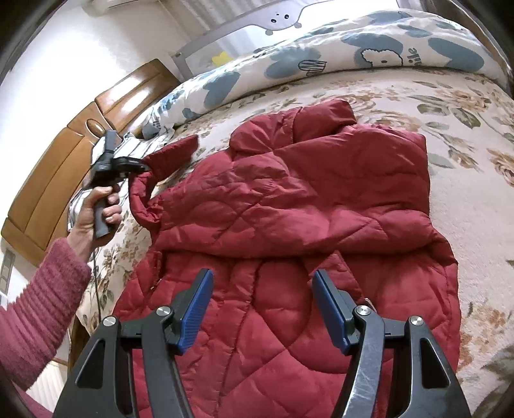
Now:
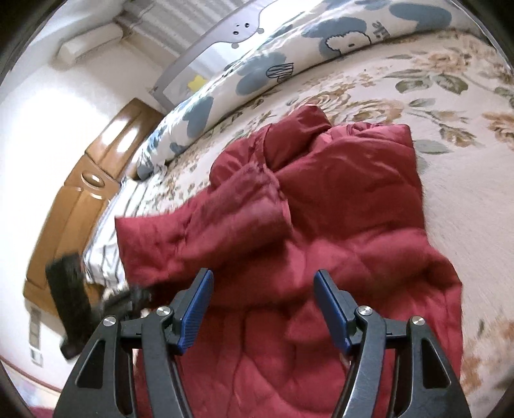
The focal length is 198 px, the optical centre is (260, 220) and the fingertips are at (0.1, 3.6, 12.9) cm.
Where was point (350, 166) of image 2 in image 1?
[376, 152]
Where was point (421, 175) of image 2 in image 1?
[430, 178]
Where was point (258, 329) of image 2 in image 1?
[270, 280]
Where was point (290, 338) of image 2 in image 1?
[305, 289]
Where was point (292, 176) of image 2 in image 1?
[320, 152]
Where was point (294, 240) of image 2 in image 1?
[317, 202]
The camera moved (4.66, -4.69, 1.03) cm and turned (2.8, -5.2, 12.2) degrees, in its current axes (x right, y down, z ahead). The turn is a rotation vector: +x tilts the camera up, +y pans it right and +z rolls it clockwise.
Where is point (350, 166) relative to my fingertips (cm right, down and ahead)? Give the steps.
Match in image 1: (376, 152)
Lens distortion: too large to triangulate
Depth ~ 17.6 cm
Right of the camera ~ 8.8 cm
Down from the camera ~ -5.4 cm
Offset = (right, down, depth) - fingertips = (8.8, -5.4, 17.6) - (0.1, 3.6, 12.9) = (8.7, -9.0, 4.7) cm
Between the fingers? no
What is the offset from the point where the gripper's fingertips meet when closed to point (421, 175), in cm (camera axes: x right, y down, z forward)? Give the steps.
Match in image 1: (430, 178)
Lens distortion: too large to triangulate
Depth ~ 18.0 cm
Right of the camera ~ 19.9 cm
Down from the camera ~ -5.7 cm
Offset = (right, down, depth) - fingertips = (19.9, -5.7, 18.0) - (0.1, 3.6, 12.9) = (19.8, -9.3, 5.1) cm
Between the fingers? no
